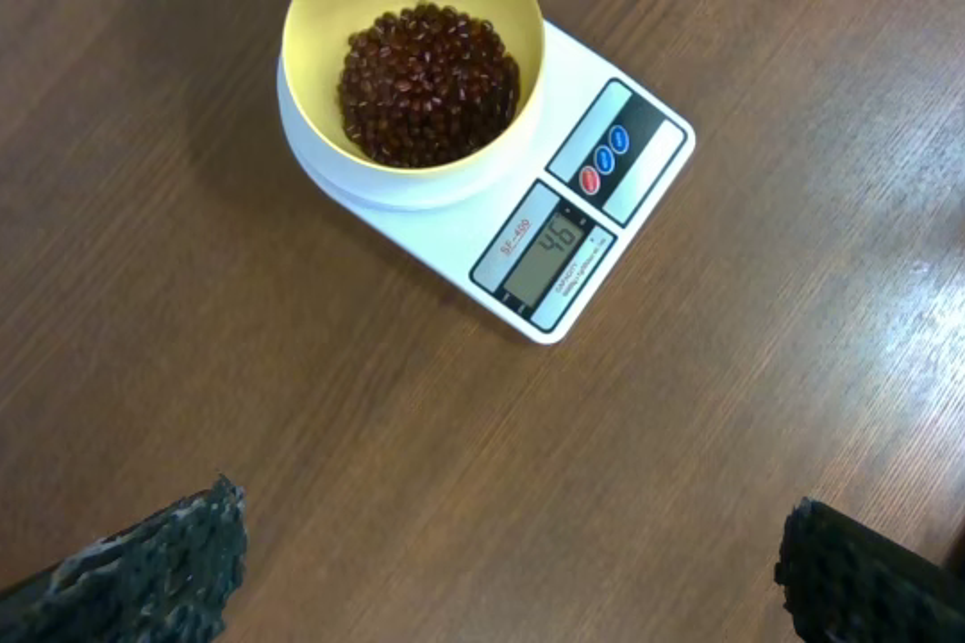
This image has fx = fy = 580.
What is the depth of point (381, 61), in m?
0.300
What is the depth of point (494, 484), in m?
0.325
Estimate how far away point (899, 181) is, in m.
0.345
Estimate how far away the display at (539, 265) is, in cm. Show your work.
Actual span ~ 5.0 cm
Edge pixels: (518, 296), (570, 222)
Span in pixels = sqrt((570 - 518)**2 + (296 - 222)**2) = 90 px
Depth = focal length * actual span / span in pixels = 580 * 5.0 / 90 = 32.2 cm
